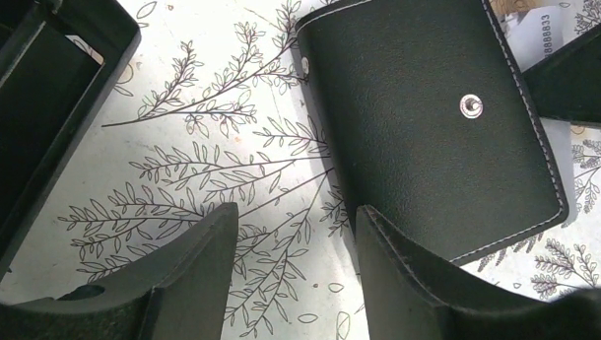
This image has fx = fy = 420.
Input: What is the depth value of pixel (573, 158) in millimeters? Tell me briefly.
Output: Pixel (573, 158) lies at roughly 211mm from the camera.
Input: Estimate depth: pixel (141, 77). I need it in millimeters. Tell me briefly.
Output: The range from the camera to pixel (141, 77) is 148mm.
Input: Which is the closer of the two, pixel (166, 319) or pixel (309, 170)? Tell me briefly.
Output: Of pixel (166, 319) and pixel (309, 170), the camera is closer to pixel (166, 319).
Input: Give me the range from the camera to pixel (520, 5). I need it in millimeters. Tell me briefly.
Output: The estimated depth of pixel (520, 5) from the camera is 211mm.
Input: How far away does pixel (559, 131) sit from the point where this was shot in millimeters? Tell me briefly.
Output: In this image, the depth of pixel (559, 131) is roughly 174mm.
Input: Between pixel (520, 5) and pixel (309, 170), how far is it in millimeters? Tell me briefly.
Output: Pixel (520, 5) lies at a distance from pixel (309, 170) of about 144mm.
